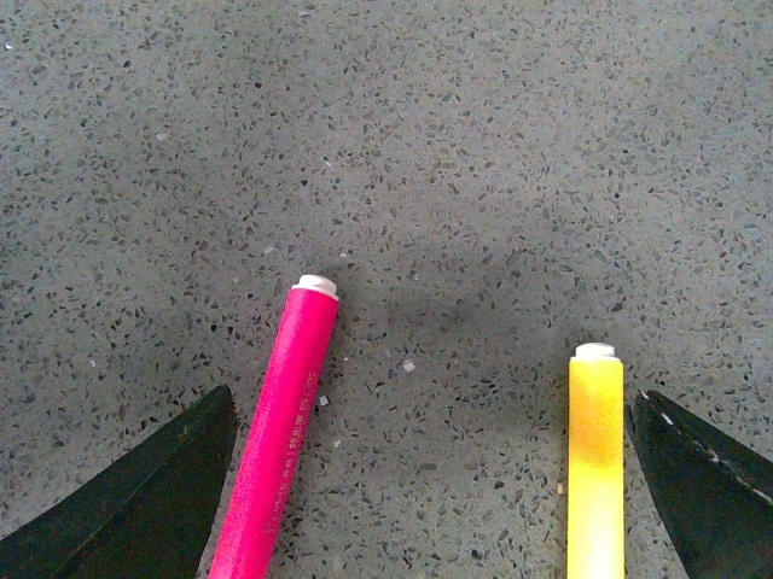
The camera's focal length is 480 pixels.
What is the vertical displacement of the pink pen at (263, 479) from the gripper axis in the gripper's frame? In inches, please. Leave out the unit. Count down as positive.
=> 1.4
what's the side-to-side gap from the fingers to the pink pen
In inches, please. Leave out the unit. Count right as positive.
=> -1.6
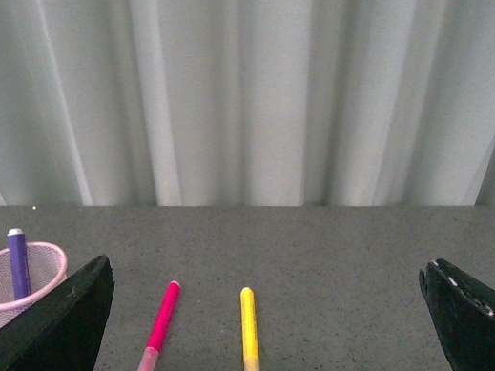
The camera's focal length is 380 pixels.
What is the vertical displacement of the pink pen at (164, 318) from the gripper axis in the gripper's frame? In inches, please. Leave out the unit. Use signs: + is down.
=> 10.7
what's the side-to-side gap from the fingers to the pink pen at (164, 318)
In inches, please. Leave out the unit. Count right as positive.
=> -3.3
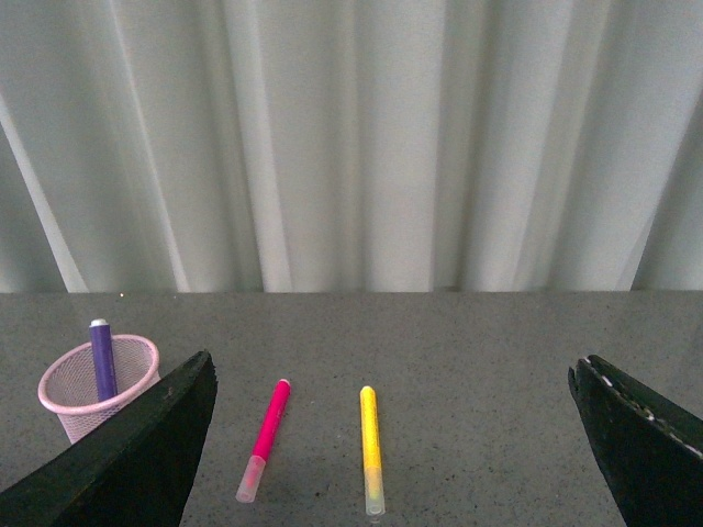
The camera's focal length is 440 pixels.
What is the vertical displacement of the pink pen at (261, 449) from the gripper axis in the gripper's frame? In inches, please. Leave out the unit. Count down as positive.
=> 10.6
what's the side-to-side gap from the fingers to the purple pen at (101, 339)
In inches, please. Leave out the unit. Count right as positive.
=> -8.9
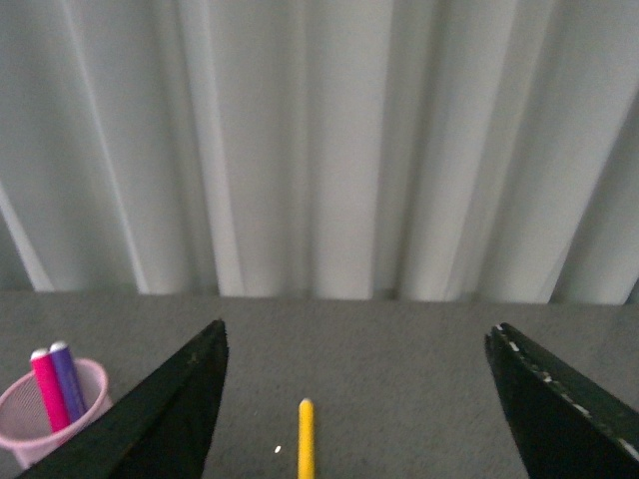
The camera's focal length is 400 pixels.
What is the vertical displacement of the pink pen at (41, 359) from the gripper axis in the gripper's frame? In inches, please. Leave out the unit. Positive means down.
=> 8.0
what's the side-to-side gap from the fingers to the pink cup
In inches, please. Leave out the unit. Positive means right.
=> -10.7
